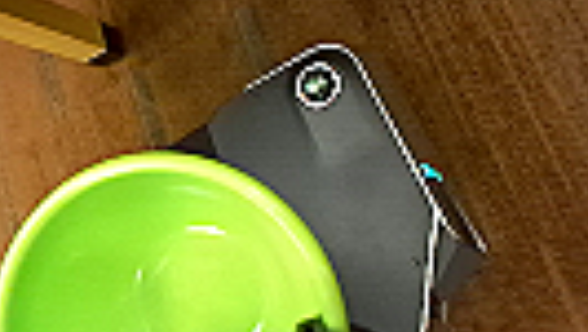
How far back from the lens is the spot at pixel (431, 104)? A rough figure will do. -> 72 cm
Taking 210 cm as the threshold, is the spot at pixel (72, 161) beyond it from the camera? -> no
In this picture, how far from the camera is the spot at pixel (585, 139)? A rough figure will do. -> 64 cm
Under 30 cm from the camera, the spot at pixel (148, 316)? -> yes
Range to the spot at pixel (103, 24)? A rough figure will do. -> 100 cm
